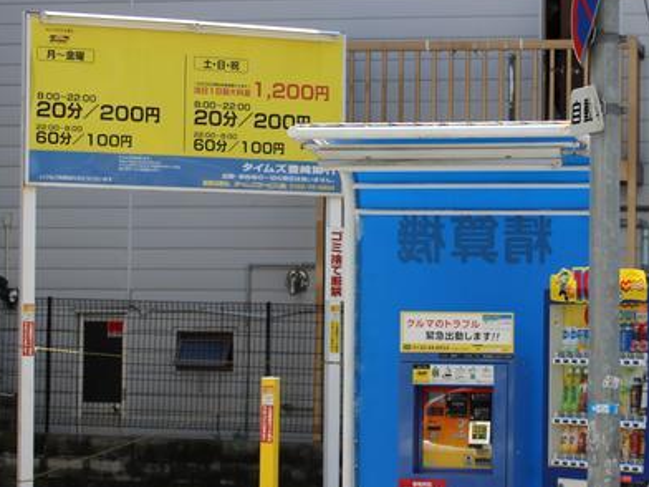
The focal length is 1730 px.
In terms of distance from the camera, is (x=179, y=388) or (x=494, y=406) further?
(x=179, y=388)

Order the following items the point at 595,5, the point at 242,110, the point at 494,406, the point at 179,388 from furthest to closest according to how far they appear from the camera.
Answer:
the point at 179,388 → the point at 242,110 → the point at 494,406 → the point at 595,5

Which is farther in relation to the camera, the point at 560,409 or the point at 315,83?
the point at 315,83

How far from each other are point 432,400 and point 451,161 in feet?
5.05

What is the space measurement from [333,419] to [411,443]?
6.34m

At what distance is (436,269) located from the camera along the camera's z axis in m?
11.9

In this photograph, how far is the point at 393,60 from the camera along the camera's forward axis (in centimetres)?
1989

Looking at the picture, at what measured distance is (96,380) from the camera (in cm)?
2095

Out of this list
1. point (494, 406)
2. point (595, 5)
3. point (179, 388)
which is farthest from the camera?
point (179, 388)

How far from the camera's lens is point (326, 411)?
17.5 metres

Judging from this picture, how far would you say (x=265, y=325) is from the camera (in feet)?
66.7

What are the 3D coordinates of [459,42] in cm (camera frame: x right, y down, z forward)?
(148, -220, 1885)

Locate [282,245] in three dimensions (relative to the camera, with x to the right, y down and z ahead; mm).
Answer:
(-492, 29, 20508)

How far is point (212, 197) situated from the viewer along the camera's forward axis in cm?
2070

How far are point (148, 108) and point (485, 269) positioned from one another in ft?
19.7

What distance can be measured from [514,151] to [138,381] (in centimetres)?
1059

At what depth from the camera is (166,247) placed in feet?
68.6

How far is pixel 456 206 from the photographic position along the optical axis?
11.9 m

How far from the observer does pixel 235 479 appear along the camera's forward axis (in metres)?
19.8

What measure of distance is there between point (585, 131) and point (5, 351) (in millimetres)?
13278

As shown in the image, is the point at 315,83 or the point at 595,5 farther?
the point at 315,83

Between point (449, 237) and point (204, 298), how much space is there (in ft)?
30.1

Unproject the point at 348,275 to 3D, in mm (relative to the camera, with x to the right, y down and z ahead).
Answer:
(163, 217, 11624)
